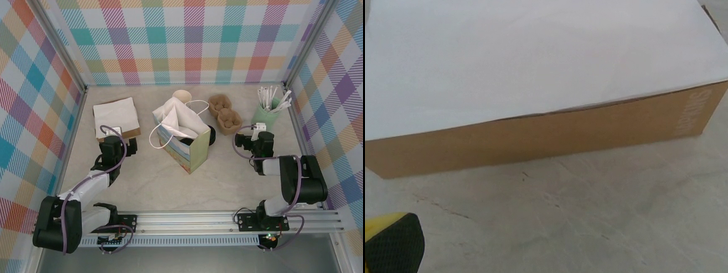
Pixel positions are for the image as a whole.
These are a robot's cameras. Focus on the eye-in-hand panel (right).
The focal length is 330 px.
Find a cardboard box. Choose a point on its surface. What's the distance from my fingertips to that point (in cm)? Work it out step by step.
Where the fingertips would meet: pixel (583, 230), depth ≈ 9.3 cm
Cardboard box: pixel (536, 134), depth ≈ 17.6 cm
Forward = object depth - fingertip depth = 17.6 - 9.3 = 8.3 cm
Right of the fingertips ≈ -2.4 cm
Down from the fingertips ≈ -2.0 cm
Total distance = √(forward² + right² + down²) = √(8.3² + (-2.4)² + (-2.0)²) = 8.9 cm
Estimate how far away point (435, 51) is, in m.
0.175
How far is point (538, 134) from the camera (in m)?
0.176
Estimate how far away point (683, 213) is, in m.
0.187
